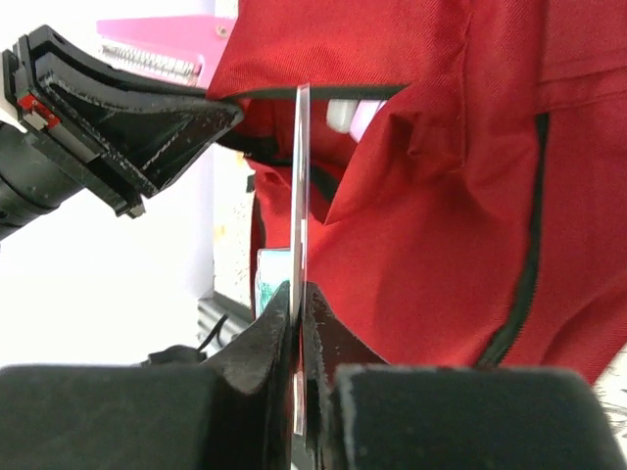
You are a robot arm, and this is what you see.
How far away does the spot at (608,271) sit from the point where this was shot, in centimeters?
15.2 centimeters.
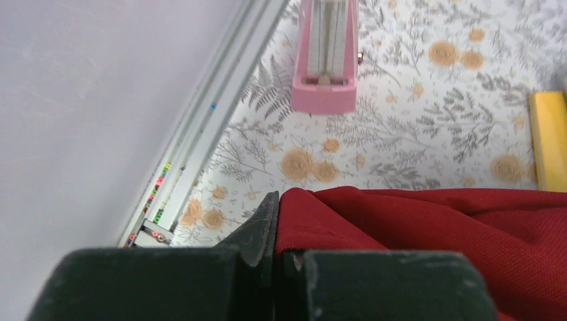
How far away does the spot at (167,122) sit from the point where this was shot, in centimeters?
45.1 centimeters.
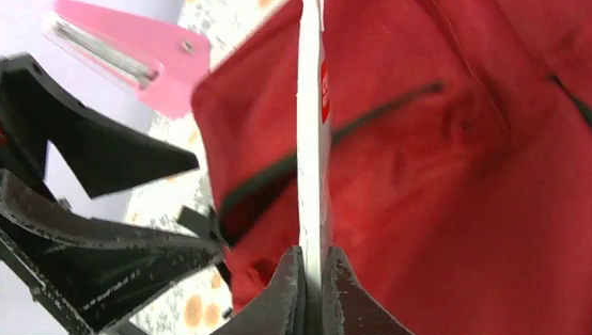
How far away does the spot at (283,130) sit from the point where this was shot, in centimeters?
27.8 centimeters.
